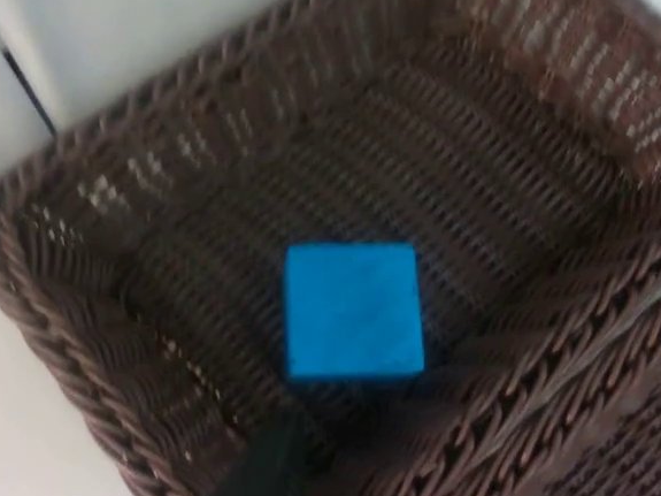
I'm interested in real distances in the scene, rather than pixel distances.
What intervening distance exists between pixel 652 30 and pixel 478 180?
95 mm

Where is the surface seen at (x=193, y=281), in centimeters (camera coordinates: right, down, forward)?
(-6.0, 1.5, 31.1)

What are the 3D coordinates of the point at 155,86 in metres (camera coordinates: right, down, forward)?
(-0.068, -0.063, 0.278)

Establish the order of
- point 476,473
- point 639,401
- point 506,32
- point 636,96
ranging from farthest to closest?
point 506,32 → point 636,96 → point 639,401 → point 476,473

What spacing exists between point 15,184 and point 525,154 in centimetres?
22.6

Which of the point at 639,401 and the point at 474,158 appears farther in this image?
the point at 474,158

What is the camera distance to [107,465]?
0.294 m

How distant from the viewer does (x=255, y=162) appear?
1.093 feet

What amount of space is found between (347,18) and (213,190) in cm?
9.7

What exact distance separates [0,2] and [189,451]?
175 mm

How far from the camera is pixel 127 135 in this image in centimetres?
27.5

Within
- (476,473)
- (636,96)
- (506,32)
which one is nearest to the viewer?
(476,473)

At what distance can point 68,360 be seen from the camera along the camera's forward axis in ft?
0.784

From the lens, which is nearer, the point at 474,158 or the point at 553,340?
the point at 553,340

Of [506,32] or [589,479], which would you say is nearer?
[589,479]

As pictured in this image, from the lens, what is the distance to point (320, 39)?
30.9cm

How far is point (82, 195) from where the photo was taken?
0.278m

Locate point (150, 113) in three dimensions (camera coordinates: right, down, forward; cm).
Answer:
(-7.0, -5.2, 27.5)

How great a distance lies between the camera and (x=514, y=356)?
26.1 cm

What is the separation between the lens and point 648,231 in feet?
0.968

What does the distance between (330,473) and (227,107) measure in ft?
0.510

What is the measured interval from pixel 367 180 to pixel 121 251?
117mm

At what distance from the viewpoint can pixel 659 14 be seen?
1.018 ft
